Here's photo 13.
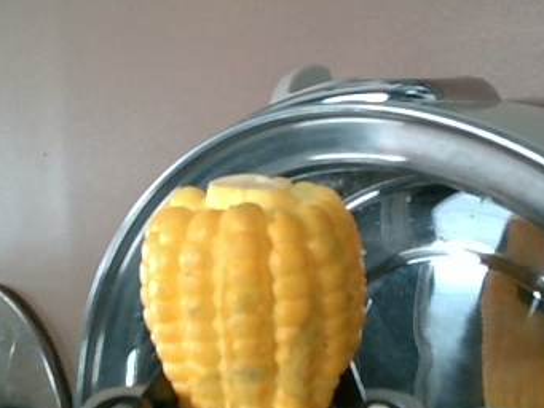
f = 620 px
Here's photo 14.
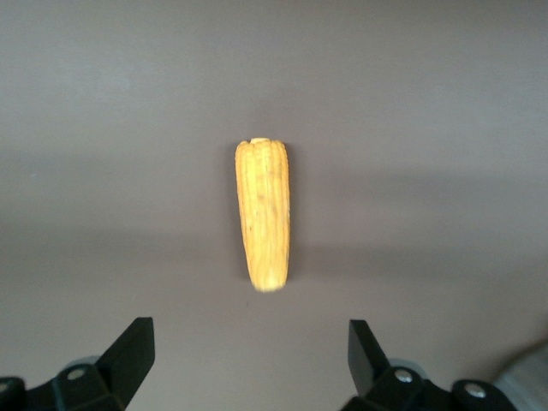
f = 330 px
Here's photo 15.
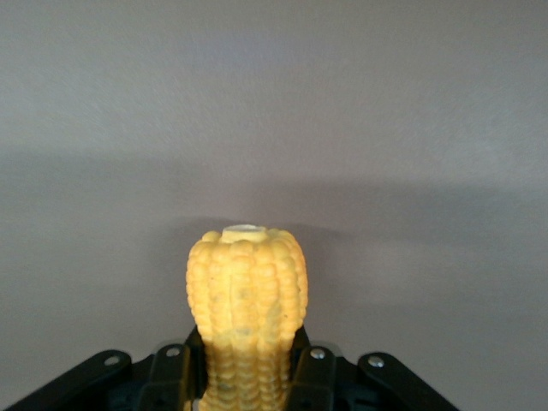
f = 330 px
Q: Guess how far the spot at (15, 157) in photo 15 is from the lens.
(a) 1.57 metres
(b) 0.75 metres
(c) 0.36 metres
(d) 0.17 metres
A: (d) 0.17 metres
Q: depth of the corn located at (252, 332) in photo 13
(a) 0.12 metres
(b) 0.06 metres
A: (a) 0.12 metres
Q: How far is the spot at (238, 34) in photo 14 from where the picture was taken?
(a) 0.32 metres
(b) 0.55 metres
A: (a) 0.32 metres
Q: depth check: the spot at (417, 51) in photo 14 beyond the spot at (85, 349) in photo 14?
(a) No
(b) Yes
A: (a) No
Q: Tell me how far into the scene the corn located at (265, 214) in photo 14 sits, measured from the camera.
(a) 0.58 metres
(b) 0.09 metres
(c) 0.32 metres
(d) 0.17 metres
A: (c) 0.32 metres
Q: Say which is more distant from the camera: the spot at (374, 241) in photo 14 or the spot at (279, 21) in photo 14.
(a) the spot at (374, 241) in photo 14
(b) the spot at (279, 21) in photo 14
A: (a) the spot at (374, 241) in photo 14
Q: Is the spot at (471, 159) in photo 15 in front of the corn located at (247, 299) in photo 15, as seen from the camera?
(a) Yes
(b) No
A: (b) No
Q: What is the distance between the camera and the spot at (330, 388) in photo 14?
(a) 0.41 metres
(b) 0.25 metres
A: (a) 0.41 metres
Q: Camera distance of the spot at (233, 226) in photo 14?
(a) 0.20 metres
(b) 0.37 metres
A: (b) 0.37 metres
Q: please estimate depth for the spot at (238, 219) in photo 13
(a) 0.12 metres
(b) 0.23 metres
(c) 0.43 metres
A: (a) 0.12 metres
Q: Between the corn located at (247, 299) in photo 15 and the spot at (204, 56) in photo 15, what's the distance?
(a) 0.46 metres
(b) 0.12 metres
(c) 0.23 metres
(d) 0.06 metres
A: (b) 0.12 metres
